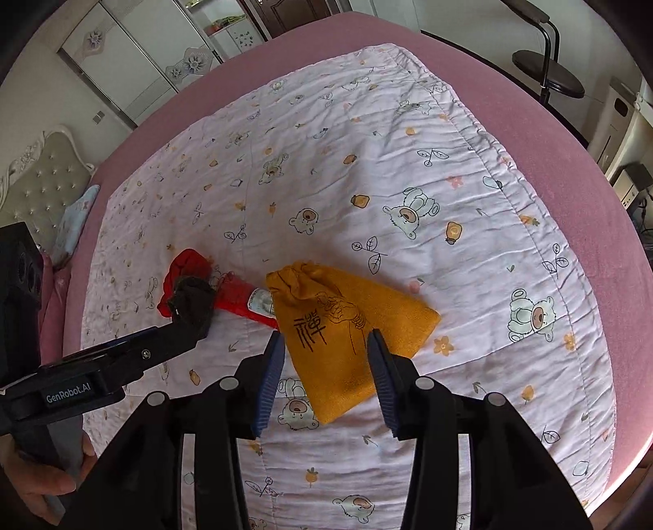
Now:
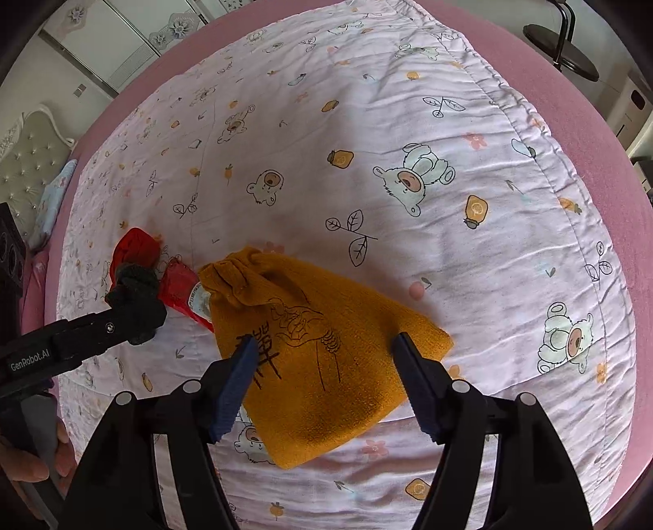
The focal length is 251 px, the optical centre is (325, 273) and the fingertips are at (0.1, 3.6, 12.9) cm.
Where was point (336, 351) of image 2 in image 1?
[362, 327]
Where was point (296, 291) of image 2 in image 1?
[334, 289]
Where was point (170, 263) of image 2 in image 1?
[224, 278]
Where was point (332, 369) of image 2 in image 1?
[360, 340]
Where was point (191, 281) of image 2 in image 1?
[248, 289]
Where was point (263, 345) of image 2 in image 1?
[313, 323]
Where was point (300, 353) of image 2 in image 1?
[339, 327]
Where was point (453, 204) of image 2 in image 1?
[438, 228]
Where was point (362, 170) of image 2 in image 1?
[375, 208]
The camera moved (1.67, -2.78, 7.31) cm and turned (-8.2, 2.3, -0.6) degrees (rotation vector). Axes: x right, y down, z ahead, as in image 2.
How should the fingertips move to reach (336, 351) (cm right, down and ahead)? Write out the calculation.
Same point in image 1: (362, 327)
Lens distortion: small
Without the rotation = (362, 327) rotated by (8.2, -2.3, 0.6) degrees = (351, 290)
Shift in y = 290 − 351 = -61 px
Pixels from centre = 290 − 273 = 17 px
Depth = (focal length × move down − pixels from centre × move ahead) / shift = (251 × (-2.78) − 17 × 7.31) / (-61) = (-697.78 − 124.27) / (-61) = -822.05 / (-61) = 13.5 cm
Right of the camera = (x − centre x) × depth / focal length = (336 − 325) × 13.5 / 251 = 0.6 cm
Down from the camera = (y − centre y) × depth / focal length = (351 − 273) × 13.5 / 251 = 4.2 cm
Offset = (right, down, depth) − fingertips = (0.6, 4.2, 13.5) − (0.1, 3.6, 12.9) = (0.5, 0.6, 0.6) cm
If I closed now, would that point be between the fingertips? yes
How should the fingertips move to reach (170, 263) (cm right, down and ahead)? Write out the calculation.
Same point in image 1: (224, 278)
Lens distortion: too large to triangulate
Depth by eye ≈ 20.4 cm
Right of the camera ≈ -14.6 cm
Down from the camera ≈ -0.9 cm
Offset = (right, down, depth) − fingertips = (-14.6, -0.9, 20.4) − (0.1, 3.6, 12.9) = (-14.7, -4.5, 7.5) cm
If I closed now, would that point be between the fingertips? no
